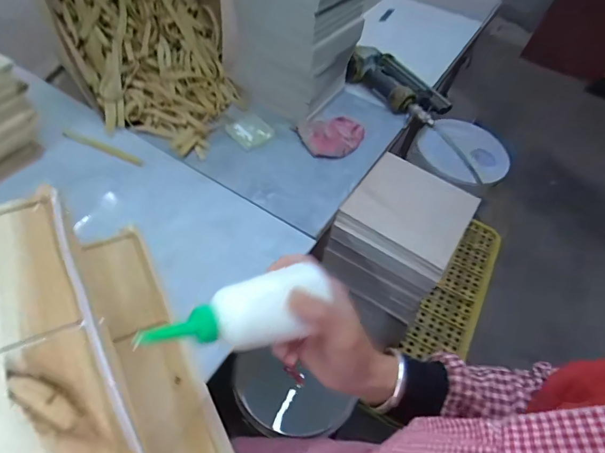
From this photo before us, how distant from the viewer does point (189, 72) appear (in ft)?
2.425

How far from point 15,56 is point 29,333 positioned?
37.53 inches

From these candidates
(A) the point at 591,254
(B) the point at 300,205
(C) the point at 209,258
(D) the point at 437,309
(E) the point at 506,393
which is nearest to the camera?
(E) the point at 506,393

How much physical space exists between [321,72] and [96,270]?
0.504 metres

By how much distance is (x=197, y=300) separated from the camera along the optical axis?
55.8cm

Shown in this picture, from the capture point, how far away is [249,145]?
2.334 feet

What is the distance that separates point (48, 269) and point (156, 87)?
0.477 meters

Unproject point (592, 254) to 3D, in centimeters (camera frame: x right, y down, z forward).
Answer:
(120.7, 11.4, 168.2)

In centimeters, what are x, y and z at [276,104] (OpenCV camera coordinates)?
(-5.3, -24.4, 76.5)

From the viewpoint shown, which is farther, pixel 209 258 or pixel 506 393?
pixel 209 258

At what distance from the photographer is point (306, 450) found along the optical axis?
0.543m

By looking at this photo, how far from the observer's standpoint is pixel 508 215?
1868mm

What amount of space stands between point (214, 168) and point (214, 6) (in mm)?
326

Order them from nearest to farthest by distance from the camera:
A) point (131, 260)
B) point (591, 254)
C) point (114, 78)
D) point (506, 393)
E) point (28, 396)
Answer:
point (28, 396), point (506, 393), point (131, 260), point (114, 78), point (591, 254)

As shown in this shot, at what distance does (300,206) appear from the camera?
2.065 feet

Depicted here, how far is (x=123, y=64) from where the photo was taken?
0.720 m

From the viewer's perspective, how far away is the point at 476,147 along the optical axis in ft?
4.285

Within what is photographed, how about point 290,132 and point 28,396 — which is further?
point 290,132

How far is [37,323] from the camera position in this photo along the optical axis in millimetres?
325

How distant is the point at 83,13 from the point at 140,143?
0.824 feet

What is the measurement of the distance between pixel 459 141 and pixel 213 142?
895 mm

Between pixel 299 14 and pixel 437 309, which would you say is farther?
pixel 437 309

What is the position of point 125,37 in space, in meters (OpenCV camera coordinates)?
(-0.339, -0.363, 0.711)
